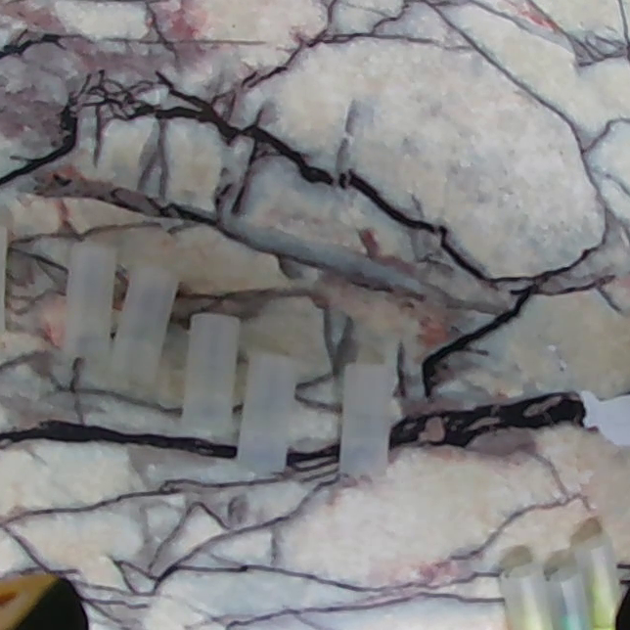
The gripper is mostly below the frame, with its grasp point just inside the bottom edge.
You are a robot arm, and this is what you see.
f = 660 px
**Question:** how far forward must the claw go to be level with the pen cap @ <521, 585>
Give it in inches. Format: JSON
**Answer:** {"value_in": 3.0}

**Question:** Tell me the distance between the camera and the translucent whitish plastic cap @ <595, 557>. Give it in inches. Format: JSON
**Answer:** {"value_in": 8.5}

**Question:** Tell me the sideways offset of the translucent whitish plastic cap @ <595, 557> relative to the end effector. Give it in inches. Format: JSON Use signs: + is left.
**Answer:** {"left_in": -3.9}

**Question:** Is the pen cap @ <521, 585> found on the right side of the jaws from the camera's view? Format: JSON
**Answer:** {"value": true}

